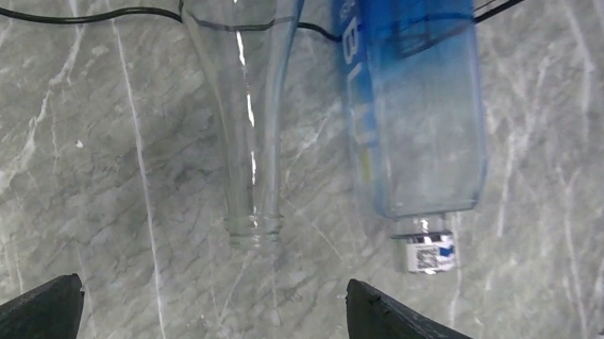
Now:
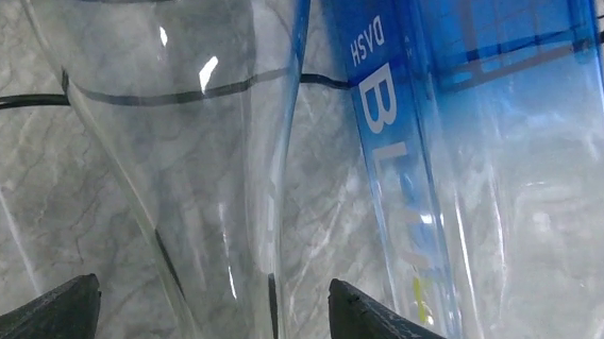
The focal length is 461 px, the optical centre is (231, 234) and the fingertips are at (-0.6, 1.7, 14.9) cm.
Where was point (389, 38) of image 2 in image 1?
[356, 3]
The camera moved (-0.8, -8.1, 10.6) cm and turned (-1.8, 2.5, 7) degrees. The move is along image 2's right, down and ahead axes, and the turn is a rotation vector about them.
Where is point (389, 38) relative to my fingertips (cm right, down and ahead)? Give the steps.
Match in image 1: (356, 3)
Lens distortion: small
Without the rotation = (356, 3) rotated by (1.8, -2.5, -7) degrees = (307, -26)
Disparity in x = 307 − 389 = -82 px
Pixels from centre = 307 − 231 = 76 px
Depth = (focal length × move right − pixels from centre × move ahead) ÷ disparity = (461 × (-0.8) − 76 × 10.6) ÷ (-82) = (-368.8 − 805.6) ÷ (-82) = -1174.4 ÷ (-82) = 14.3 cm
Right of the camera = (x − centre x) × depth ÷ focal length = (389 − 231) × 14.3 ÷ 461 = 4.9 cm
Down from the camera = (y − centre y) × depth ÷ focal length = (38 − 234) × 14.3 ÷ 461 = -6.1 cm
From the fingertips = (right, down, depth) − fingertips = (4.9, -6.1, 14.3) − (-0.6, 1.7, 14.9) = (5.5, -7.8, -0.6) cm
If I closed now, would that point be between the fingertips? no
